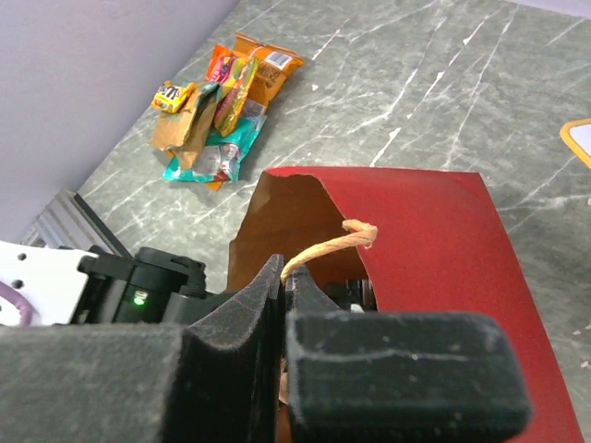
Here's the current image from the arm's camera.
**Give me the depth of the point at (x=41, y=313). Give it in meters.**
around 0.225 m

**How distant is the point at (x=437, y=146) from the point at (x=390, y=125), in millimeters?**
around 81 mm

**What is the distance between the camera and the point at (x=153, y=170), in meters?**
around 0.699 m

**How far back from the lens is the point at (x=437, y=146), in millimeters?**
around 519 mm

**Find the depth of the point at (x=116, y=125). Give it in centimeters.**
around 77.8 cm

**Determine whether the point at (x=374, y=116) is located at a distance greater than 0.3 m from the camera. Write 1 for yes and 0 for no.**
1

